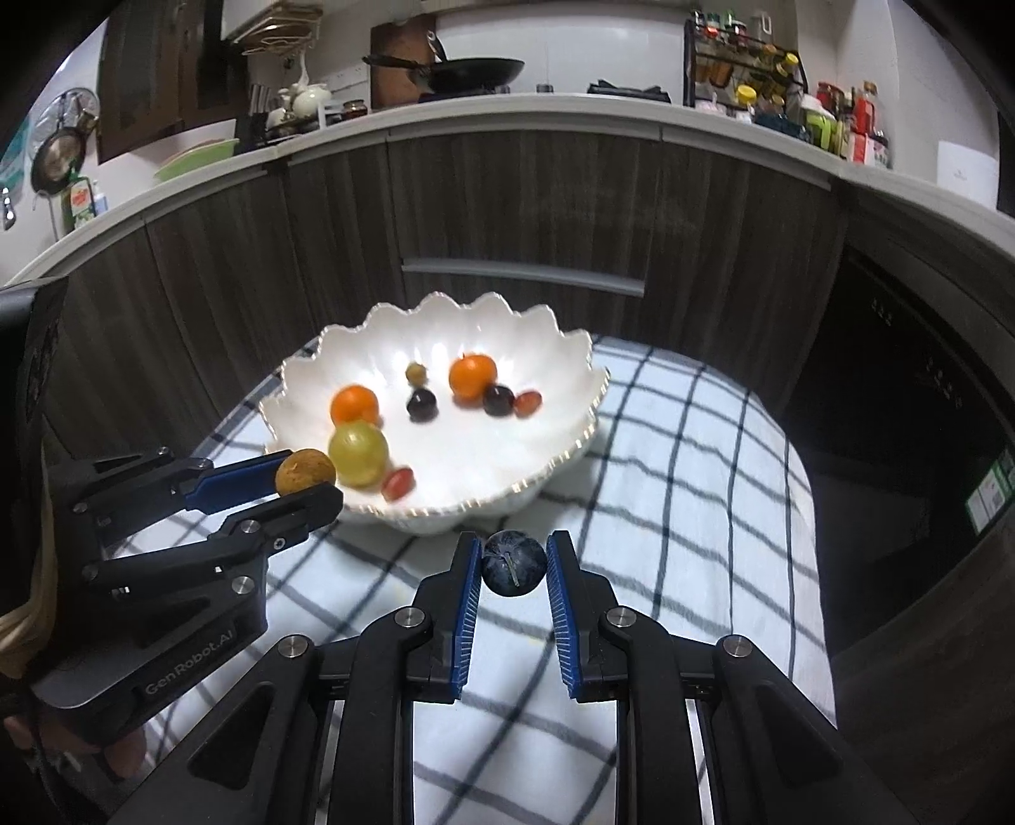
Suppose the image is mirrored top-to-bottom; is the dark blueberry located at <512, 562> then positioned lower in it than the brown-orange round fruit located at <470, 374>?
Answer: No.
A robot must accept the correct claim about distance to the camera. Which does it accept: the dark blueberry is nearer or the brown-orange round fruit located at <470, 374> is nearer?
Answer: The dark blueberry is nearer.
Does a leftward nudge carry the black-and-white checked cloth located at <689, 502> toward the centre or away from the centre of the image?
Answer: Toward the centre.
